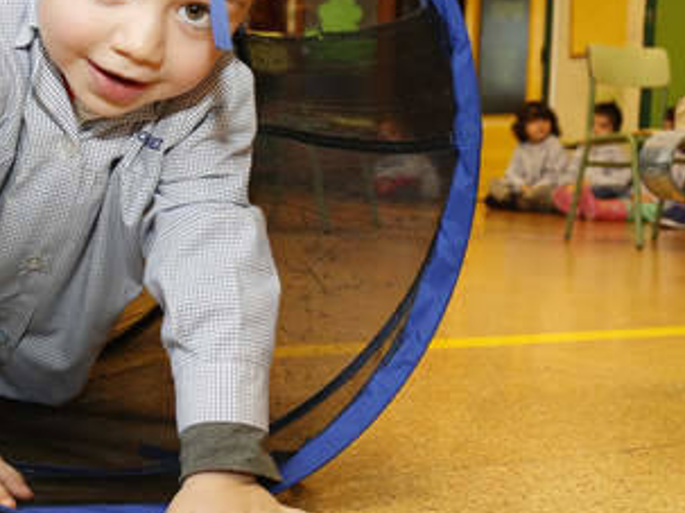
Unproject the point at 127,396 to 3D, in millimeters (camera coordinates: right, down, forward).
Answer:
(-252, 164, 1343)

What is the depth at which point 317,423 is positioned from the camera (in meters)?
1.14

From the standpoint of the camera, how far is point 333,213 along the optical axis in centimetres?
130

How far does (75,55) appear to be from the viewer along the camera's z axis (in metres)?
0.92

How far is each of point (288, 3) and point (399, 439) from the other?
19.5 inches

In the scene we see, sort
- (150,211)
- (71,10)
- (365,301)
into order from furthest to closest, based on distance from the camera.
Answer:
(365,301), (150,211), (71,10)

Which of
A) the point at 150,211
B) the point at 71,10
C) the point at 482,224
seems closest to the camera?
the point at 71,10

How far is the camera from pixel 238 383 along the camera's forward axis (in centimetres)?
94

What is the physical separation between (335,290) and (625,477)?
1.16 ft

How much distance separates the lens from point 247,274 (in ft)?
3.21

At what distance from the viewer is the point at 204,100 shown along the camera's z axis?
105cm

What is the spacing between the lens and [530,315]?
88.4 inches

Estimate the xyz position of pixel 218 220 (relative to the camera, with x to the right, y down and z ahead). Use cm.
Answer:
(-11, -3, 101)

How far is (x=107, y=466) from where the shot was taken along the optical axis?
109 centimetres

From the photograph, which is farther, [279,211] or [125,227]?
[279,211]

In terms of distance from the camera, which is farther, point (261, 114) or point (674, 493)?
point (261, 114)

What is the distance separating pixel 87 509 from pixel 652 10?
521 centimetres

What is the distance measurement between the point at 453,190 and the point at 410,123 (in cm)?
14

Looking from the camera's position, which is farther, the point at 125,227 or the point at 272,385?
the point at 272,385

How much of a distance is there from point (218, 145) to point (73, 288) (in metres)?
0.22

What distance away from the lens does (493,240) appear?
3982mm

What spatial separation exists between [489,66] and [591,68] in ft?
8.91

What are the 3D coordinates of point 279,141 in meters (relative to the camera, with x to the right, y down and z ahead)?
(-0.07, -0.13, 1.34)
